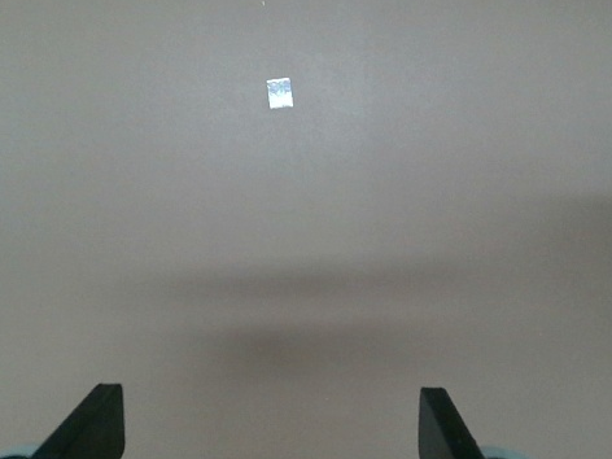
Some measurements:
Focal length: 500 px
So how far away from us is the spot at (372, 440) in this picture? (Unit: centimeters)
56.4
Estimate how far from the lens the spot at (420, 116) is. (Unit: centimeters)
51.4
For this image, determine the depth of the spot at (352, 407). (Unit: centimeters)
55.9
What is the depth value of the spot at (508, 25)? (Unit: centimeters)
50.1
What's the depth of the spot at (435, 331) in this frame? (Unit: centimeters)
54.6
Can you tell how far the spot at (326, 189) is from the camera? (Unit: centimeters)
52.6
